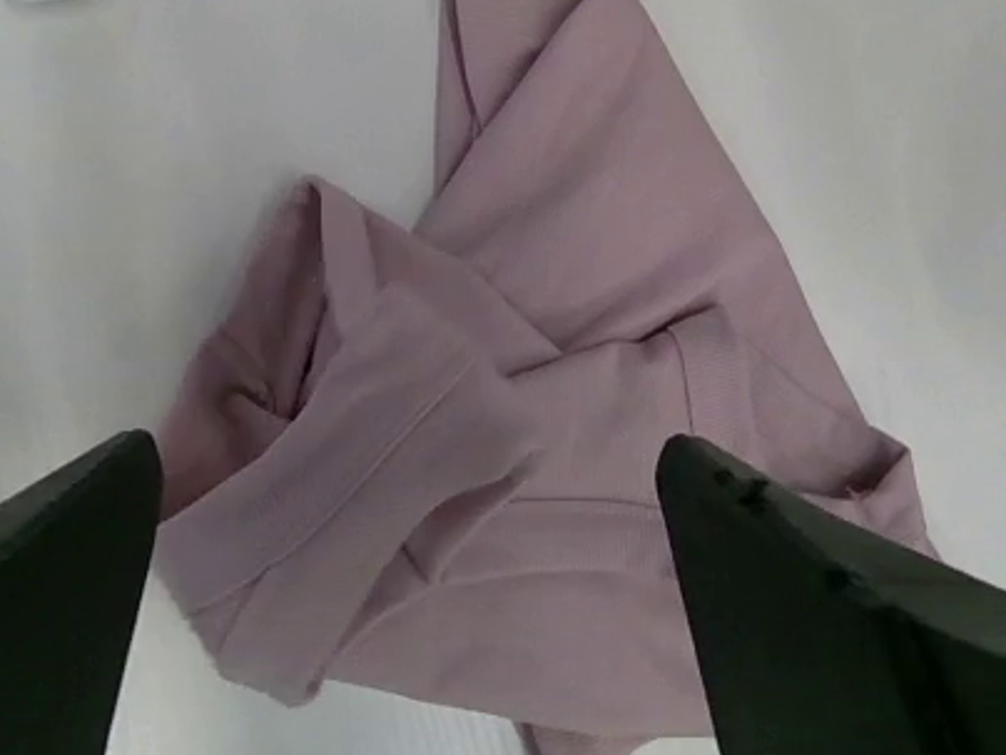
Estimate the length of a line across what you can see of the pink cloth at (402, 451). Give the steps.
Real size ≈ 26.0 cm
Opposite edges: (172, 588), (770, 233)
Size in pixels = √((770 − 172)² + (588 − 233)²) = 695 px
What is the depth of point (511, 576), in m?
0.335
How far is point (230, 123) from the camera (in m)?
0.348
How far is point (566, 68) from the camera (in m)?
0.365
